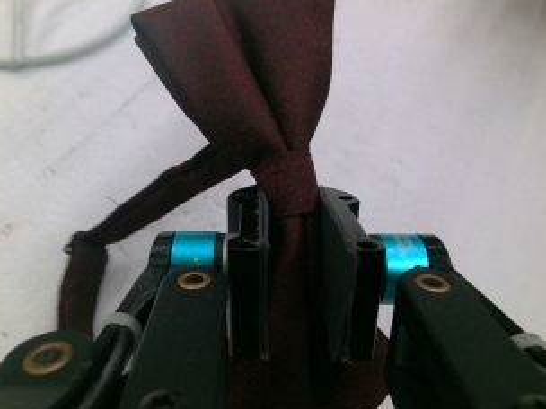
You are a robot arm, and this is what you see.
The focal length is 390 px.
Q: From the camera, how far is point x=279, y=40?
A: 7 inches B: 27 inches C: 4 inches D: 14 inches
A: C: 4 inches
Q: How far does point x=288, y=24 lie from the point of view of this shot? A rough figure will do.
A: 4 inches
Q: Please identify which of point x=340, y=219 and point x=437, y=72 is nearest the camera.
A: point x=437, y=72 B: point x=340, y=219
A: B: point x=340, y=219
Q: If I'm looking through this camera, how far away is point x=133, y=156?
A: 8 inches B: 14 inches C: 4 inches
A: A: 8 inches
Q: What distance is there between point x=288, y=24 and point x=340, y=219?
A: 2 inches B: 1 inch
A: A: 2 inches
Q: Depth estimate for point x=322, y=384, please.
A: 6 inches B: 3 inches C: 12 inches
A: B: 3 inches
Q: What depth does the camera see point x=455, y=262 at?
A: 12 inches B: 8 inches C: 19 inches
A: B: 8 inches
